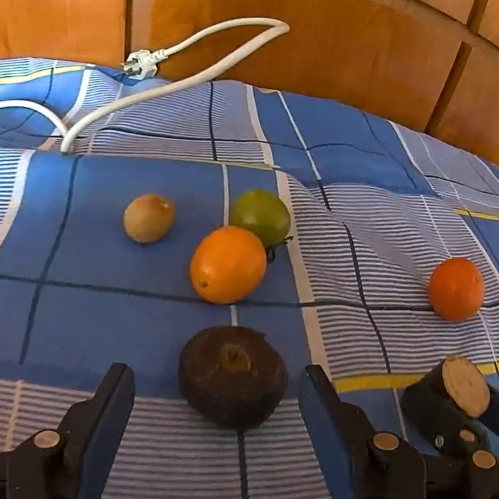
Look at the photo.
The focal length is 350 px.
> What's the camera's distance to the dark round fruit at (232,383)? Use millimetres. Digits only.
125
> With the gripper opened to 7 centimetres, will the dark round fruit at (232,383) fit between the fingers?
Yes
